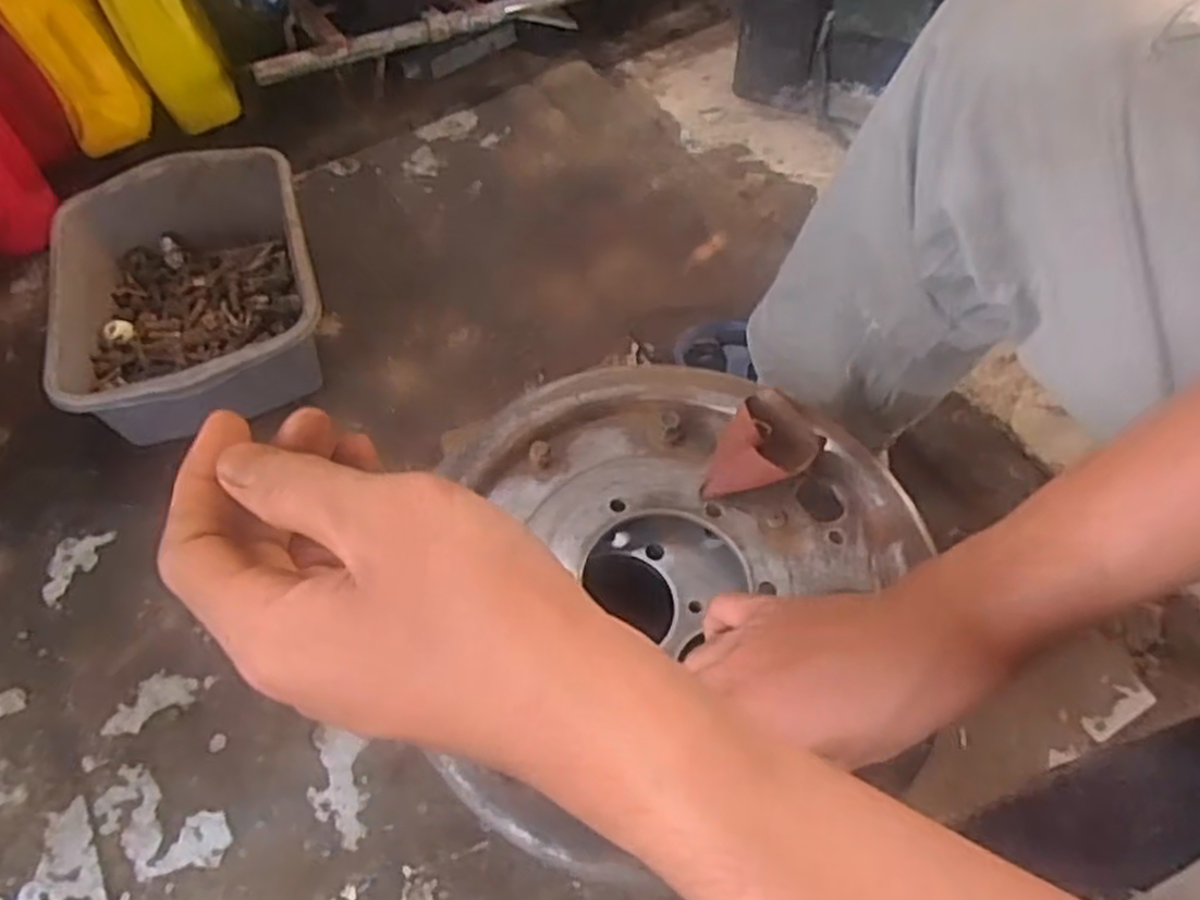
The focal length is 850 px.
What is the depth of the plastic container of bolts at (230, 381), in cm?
90.9
